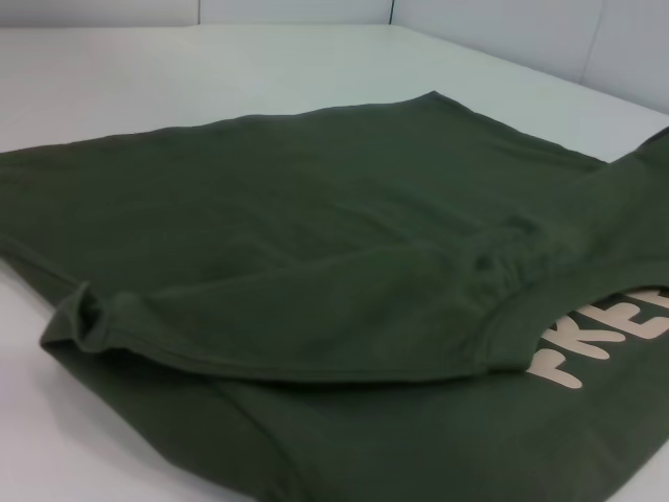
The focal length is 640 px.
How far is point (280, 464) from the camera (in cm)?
23.5
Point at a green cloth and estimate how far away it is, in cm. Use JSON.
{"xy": [270, 237], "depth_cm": 39.0}
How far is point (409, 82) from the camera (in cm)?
78.9
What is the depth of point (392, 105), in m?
0.682
